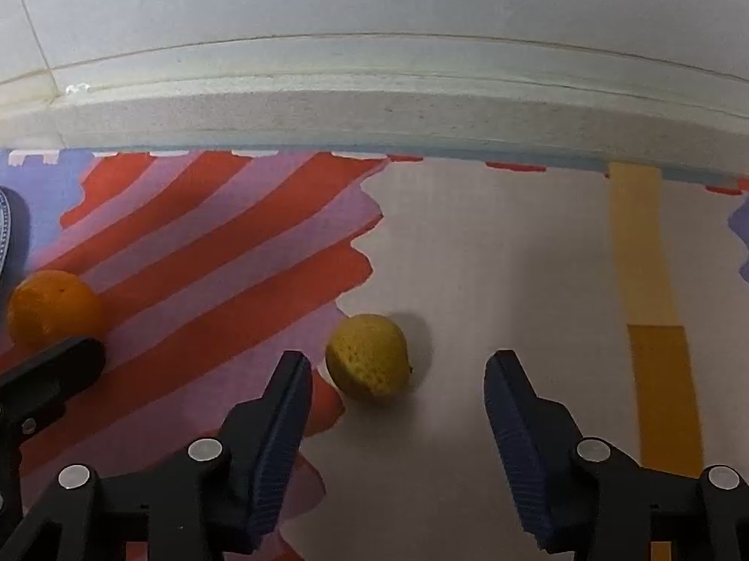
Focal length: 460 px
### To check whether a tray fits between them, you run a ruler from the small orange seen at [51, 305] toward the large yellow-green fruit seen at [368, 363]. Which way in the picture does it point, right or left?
Right.

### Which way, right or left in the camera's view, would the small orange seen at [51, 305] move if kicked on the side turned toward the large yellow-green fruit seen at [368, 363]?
Left.

